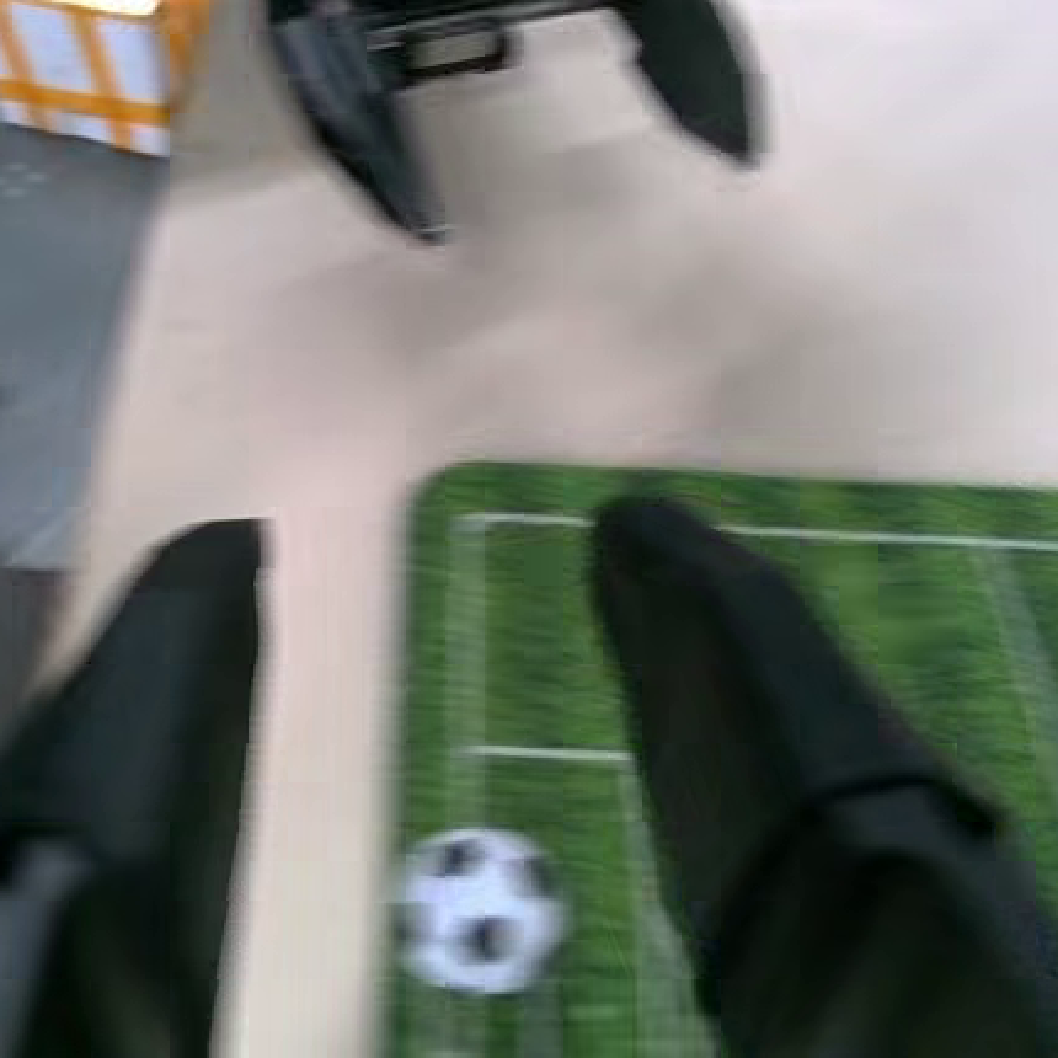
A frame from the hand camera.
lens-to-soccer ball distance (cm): 16.1
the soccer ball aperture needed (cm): 2.8
